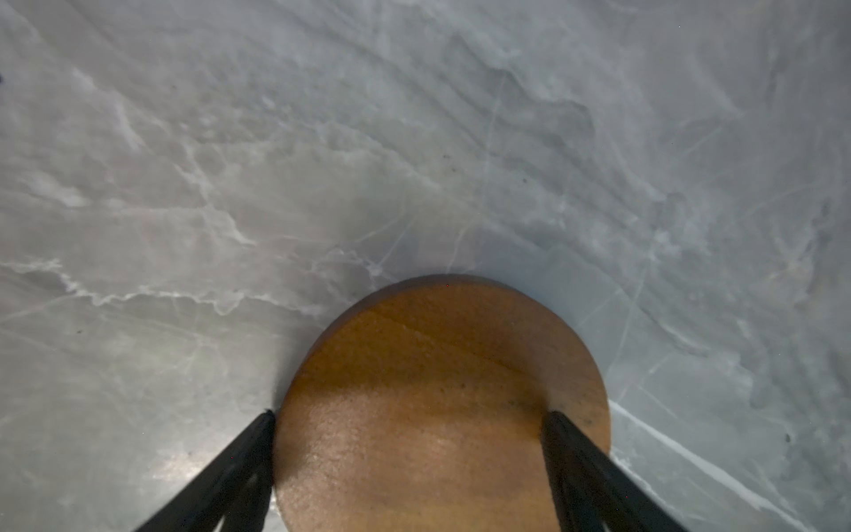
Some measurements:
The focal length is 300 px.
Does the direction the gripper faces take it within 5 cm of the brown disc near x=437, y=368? Yes.
